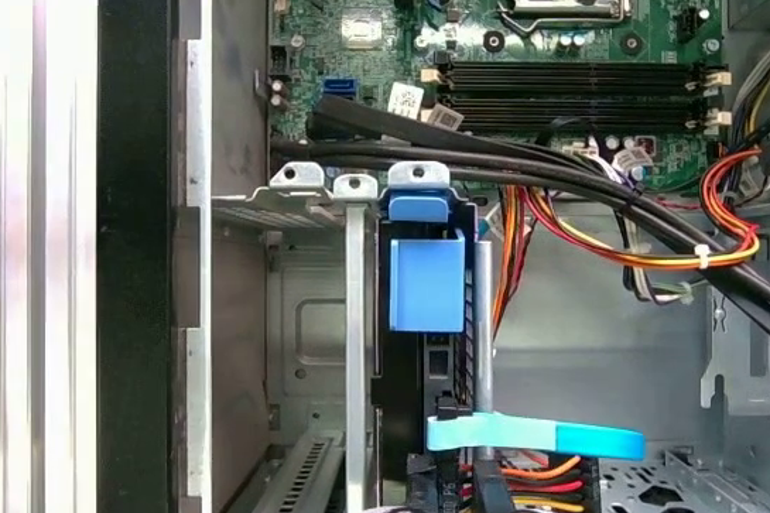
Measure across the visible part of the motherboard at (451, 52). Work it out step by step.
Real size ≈ 24.3 cm
Opposite edges: (270, 52), (721, 52)
Size in pixels = 721 − 270 = 451 px
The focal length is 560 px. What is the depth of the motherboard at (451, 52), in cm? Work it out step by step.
Depth = focal length × real size ÷ size in pixels = 560 × 24.3 ÷ 451 = 30.2 cm
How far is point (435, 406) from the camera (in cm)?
16.4
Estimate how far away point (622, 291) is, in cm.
31.9
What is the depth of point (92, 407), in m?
0.311
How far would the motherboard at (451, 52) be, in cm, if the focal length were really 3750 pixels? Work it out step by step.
Depth = focal length × real size ÷ size in pixels = 3750 × 24.3 ÷ 451 = 202.1 cm
